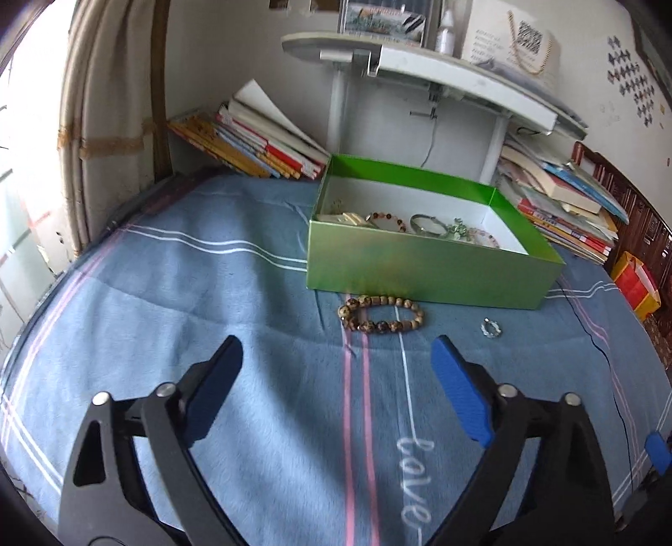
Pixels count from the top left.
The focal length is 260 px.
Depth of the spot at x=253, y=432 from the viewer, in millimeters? 134 millimeters
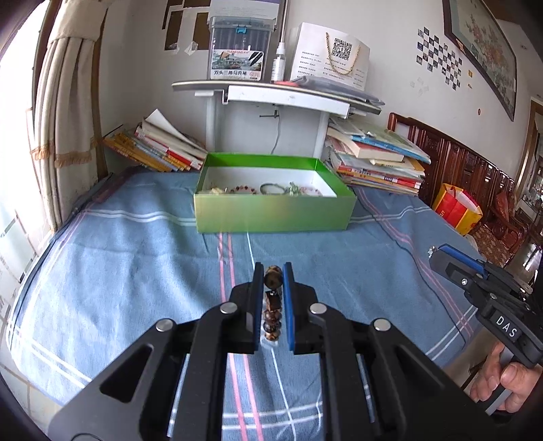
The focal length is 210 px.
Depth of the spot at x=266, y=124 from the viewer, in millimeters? 644 millimeters
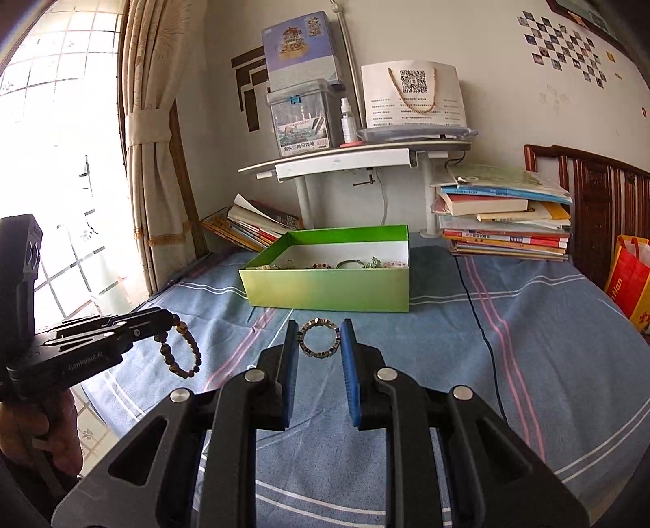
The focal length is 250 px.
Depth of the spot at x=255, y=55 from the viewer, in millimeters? 587 millimeters
